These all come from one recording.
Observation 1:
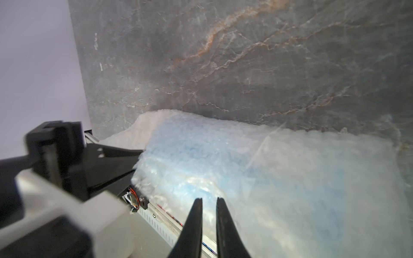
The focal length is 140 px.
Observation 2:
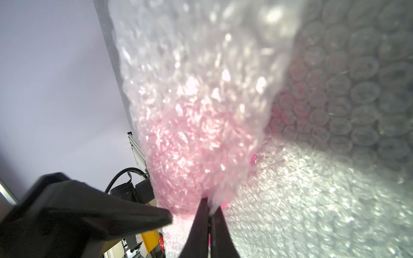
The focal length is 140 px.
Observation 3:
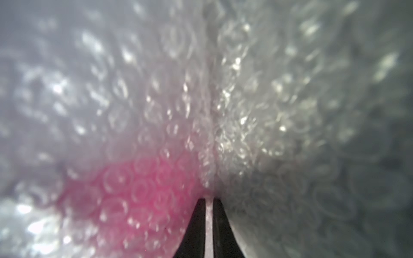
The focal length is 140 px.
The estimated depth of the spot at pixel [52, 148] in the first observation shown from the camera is 11 cm.
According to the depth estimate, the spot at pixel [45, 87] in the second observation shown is 44 cm from the camera.
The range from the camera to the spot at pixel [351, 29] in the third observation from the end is 11 cm.
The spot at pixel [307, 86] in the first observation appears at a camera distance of 13 cm.
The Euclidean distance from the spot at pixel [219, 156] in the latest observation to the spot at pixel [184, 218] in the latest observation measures 5 cm.
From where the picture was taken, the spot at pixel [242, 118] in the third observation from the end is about 17 cm away.
